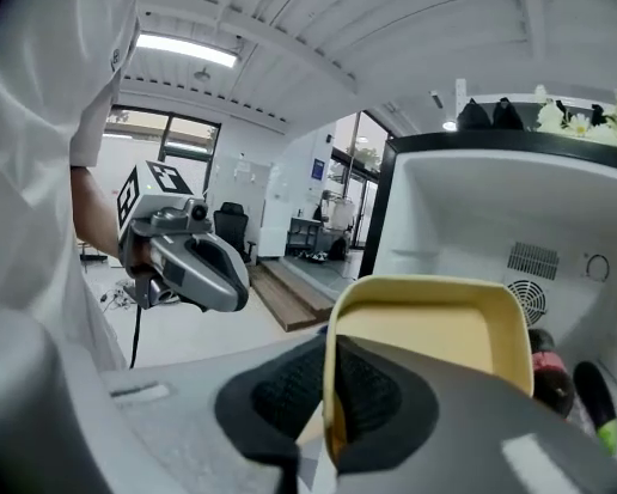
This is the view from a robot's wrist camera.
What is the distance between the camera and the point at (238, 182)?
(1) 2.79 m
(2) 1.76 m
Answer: (1)
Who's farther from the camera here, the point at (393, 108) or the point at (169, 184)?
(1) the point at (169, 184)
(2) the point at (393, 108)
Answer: (2)
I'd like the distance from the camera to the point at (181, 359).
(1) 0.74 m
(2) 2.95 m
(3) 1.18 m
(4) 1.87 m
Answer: (3)
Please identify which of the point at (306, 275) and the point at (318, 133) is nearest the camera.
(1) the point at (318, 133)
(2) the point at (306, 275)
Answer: (2)
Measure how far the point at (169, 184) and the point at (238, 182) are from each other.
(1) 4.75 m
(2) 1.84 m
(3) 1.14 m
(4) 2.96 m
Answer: (4)
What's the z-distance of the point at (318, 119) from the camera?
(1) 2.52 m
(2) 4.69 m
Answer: (1)
